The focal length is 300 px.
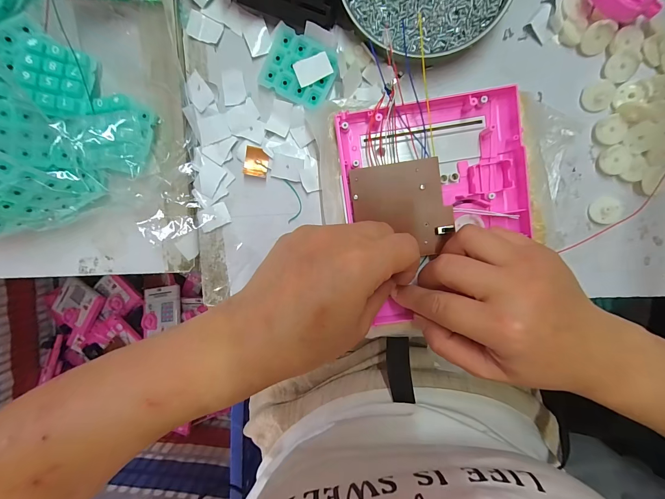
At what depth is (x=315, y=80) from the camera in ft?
0.839

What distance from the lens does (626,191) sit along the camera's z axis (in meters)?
0.257

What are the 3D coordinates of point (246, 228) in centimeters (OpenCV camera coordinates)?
(-7.9, -2.0, 28.0)

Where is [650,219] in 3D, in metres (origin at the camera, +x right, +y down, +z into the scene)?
(0.273, -0.026, 0.260)

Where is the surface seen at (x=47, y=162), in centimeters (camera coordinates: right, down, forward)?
(-23.0, -7.0, 24.5)

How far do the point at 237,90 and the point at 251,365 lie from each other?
232 millimetres

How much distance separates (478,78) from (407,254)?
0.616 ft

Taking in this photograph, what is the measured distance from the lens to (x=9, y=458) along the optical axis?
0.160m

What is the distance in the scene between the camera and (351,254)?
158mm

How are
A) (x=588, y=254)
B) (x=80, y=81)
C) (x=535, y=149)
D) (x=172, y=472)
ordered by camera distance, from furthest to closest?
1. (x=172, y=472)
2. (x=588, y=254)
3. (x=80, y=81)
4. (x=535, y=149)

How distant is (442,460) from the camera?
0.200m

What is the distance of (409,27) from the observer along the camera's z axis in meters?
0.242

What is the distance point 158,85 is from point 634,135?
0.402 meters

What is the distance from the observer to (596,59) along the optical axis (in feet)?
0.818

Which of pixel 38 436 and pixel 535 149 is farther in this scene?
pixel 535 149

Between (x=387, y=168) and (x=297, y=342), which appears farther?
(x=387, y=168)

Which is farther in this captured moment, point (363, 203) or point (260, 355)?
point (363, 203)

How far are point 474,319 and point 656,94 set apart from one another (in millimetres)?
247

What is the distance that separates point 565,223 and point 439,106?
0.506 feet

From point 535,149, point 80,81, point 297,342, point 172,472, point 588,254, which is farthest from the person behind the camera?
point 172,472

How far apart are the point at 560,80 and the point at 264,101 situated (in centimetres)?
25.3

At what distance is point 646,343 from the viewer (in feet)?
0.611

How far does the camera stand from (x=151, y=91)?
262mm
